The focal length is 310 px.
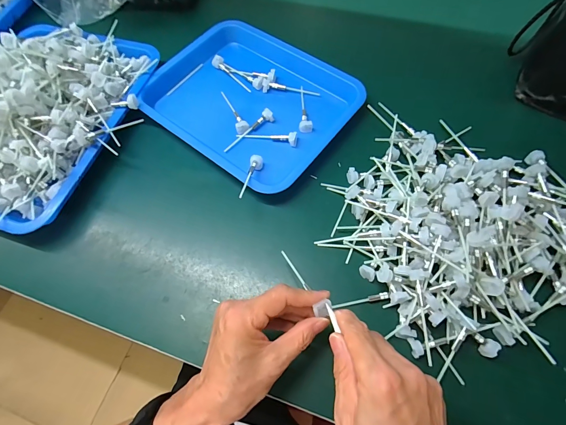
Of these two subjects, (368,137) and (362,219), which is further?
(368,137)

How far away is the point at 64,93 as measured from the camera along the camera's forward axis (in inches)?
16.50

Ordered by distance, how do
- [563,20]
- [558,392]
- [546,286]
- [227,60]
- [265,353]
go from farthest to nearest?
1. [227,60]
2. [563,20]
3. [546,286]
4. [558,392]
5. [265,353]

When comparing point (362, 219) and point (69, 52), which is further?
point (69, 52)

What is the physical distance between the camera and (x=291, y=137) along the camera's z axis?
1.387 feet

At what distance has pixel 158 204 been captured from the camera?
40.4cm

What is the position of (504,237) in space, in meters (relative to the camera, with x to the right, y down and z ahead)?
(0.234, 0.026, 0.327)

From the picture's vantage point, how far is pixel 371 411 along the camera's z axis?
19.2 cm

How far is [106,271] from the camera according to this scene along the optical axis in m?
0.370

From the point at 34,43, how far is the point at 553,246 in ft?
2.249

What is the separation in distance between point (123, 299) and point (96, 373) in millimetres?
943

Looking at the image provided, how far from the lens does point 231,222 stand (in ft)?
1.266

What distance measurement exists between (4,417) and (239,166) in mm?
1325

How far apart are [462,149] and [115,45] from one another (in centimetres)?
54.1

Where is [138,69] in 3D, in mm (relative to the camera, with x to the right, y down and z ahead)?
(-219, -217, 471)

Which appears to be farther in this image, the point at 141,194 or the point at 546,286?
the point at 141,194

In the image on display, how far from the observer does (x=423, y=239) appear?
0.323 metres

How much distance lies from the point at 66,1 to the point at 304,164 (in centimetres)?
43.9

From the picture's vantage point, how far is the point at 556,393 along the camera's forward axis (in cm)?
29.8

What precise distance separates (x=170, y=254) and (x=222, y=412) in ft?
0.637

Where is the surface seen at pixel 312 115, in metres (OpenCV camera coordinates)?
(0.043, -0.140, 0.449)

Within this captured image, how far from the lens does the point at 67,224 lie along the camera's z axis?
41.5cm

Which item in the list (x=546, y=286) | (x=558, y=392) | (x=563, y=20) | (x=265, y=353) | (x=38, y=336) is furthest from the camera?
(x=38, y=336)
